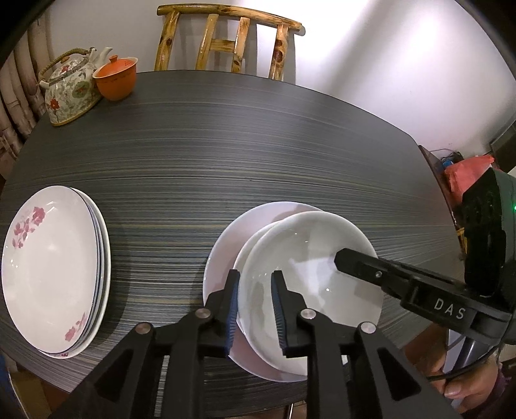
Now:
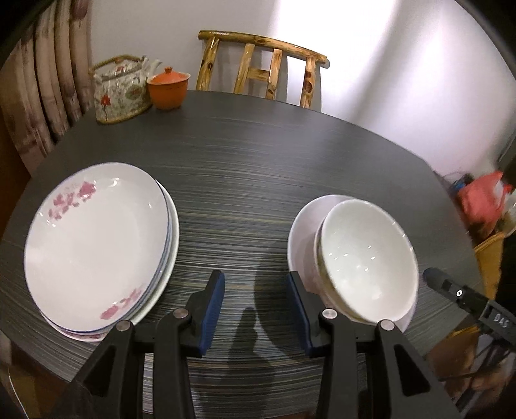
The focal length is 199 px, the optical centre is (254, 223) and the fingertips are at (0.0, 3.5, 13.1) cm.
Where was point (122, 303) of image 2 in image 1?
[77, 325]
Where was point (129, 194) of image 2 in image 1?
[72, 215]
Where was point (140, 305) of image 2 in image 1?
[89, 328]
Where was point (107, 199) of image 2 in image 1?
[55, 221]
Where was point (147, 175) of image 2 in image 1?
[83, 194]
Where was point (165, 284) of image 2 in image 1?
[105, 305]
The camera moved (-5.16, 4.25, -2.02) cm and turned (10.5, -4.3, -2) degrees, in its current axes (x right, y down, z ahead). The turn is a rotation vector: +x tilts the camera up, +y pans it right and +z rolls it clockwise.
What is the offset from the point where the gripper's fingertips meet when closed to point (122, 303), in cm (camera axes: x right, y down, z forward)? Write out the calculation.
Same point in image 1: (77, 325)
Lens distortion: too large to triangulate
Depth by eye ≈ 12.0 cm
Right of the camera ≈ -10.2 cm
Down from the camera ≈ 6.2 cm
Offset = (right, down, depth) - fingertips = (-10.2, 6.2, 12.0) - (0.0, 3.5, 13.1) = (-10.2, 2.7, -1.1) cm
Between the fingers? no
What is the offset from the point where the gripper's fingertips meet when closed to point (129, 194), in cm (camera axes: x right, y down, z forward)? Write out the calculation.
Same point in image 1: (72, 215)
Lens distortion: large, but it mostly cancels out here
With the camera's turn undone = (72, 215) rotated by (-10.5, 4.3, 2) degrees = (96, 245)
Shift in y = 245 - 194 = 51 px
Pixels from centre = 245 - 223 = 22 px
Depth = (focal length × move down - pixels from centre × move ahead) / shift = (199 × 4.25 - 22 × (-2.02)) / 51 = (845.75 - (-44.44)) / 51 = 890.19 / 51 = 17.5 cm
Right of the camera ≈ -12.9 cm
Down from the camera ≈ -3.0 cm
Offset = (right, down, depth) - fingertips = (-12.9, -3.0, 17.5) - (0.0, 3.5, 13.1) = (-12.9, -6.5, 4.4) cm
Between the fingers? no
